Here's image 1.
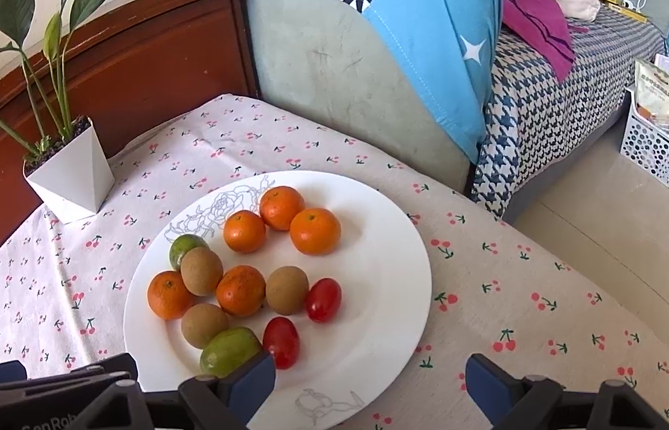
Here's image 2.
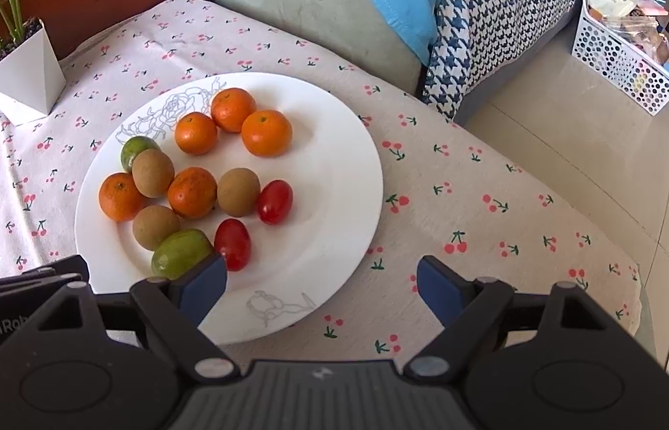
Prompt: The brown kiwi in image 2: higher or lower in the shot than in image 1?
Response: higher

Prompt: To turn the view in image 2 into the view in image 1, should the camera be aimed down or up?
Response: up

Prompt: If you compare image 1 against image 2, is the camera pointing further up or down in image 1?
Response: up

